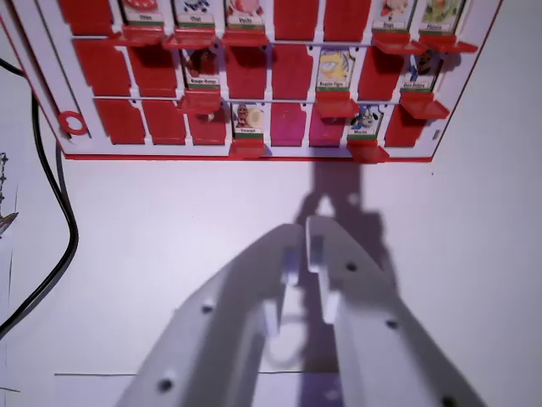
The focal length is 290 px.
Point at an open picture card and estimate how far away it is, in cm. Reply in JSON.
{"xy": [246, 120], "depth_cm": 23.5}
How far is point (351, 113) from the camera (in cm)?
20.3
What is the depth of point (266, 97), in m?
0.221
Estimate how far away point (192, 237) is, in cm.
24.9
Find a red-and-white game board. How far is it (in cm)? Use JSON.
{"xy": [255, 76], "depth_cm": 21.1}
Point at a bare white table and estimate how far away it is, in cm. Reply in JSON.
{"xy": [169, 220], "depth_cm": 25.0}
